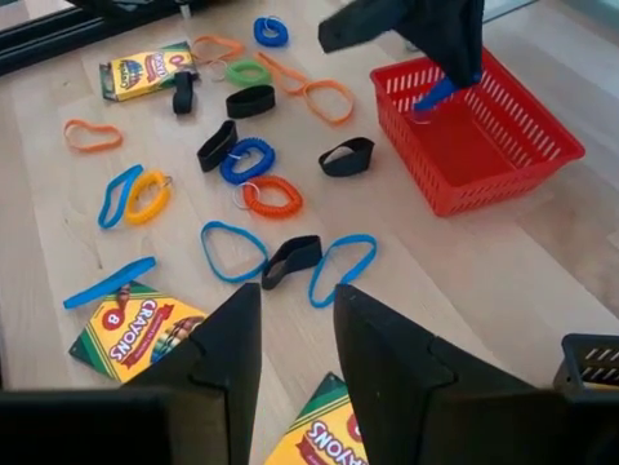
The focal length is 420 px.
From the fingertips, the distance to the orange coil at <263, 181> comes to 29 centimeters.
Counting only the direction the gripper points, the yellow cardboard crayon box at <141, 323> is ahead of the jaw tips by 18 centimeters.
Lining my fingers up with the yellow cardboard crayon box at <141, 323> takes a sideways move of 10 centimeters left.
In gripper coordinates, the offset from the fingertips to the black basket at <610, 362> is 20 centimeters right, 10 centimeters down and 11 centimeters forward.
